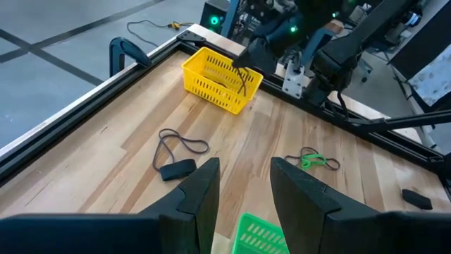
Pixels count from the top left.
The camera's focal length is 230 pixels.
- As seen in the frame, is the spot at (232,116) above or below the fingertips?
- above
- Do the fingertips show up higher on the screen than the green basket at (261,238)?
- yep
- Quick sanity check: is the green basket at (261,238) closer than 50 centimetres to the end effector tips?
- yep
